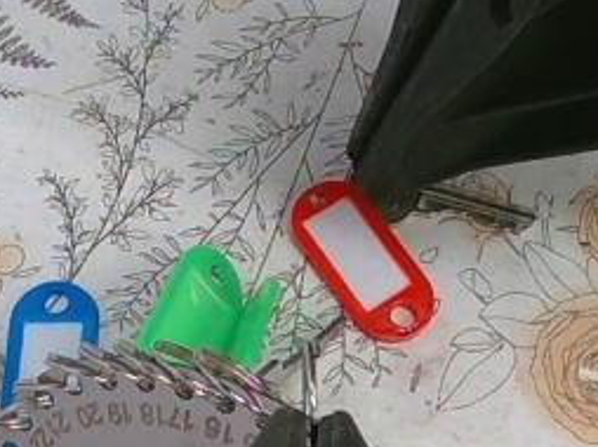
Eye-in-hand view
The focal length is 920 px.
Could you estimate how far the red tag located at (342, 231) is from the camera? No need to be exact. Answer: 239 millimetres
Width across the red tag located at (342, 231), please. No need to be exact. Answer: 21 millimetres
Tell me how long the red tag located at (342, 231) is, end to end. No need to be exact. Answer: 48 millimetres
